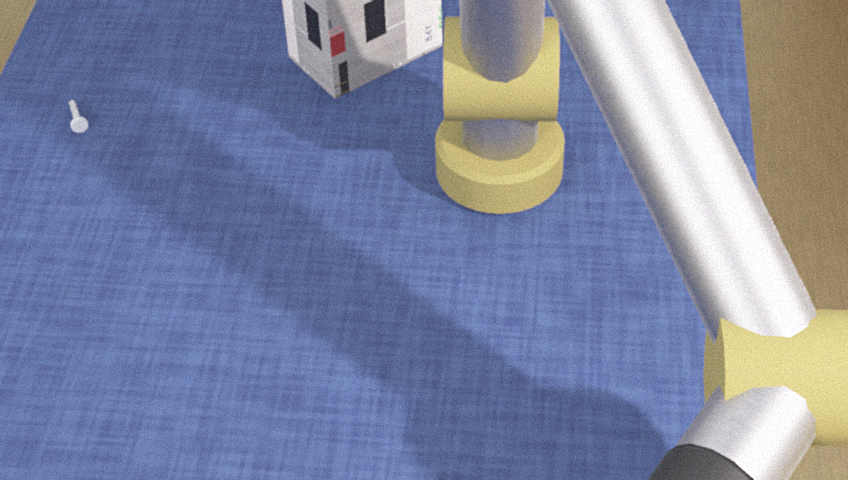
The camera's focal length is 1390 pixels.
1. How far is the bolt near [77, 120] from me, looking through this camera?
Around 39.3 inches.
2. Estimate the distance between the camera and the spot at [531, 351].
It's roughly 33.6 inches from the lens.
3. Which one's nearer, the spot at [785, 450] or the spot at [543, 29]?
The spot at [785, 450] is nearer.
